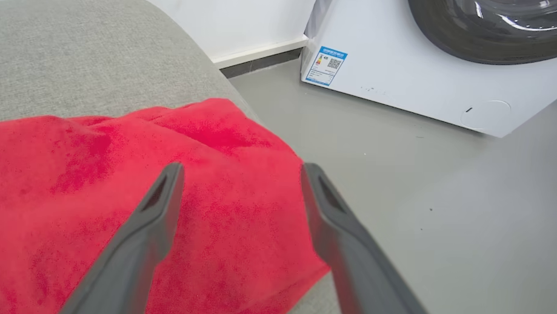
depth at the surface at column 70, row 144 ... 5.2in.
the surface at column 527, row 40 camera range ... 24.8in.
the surface at column 3, row 88 camera distance ... 7.2in.
Euclidean the surface at column 8, row 186–the surface at column 317, row 298 ... 6.1in.
the surface at column 317, row 298 depth (from camera) ... 6.0in.
Euclidean distance the surface at column 231, row 284 to the surface at column 3, row 88 ... 8.3in.
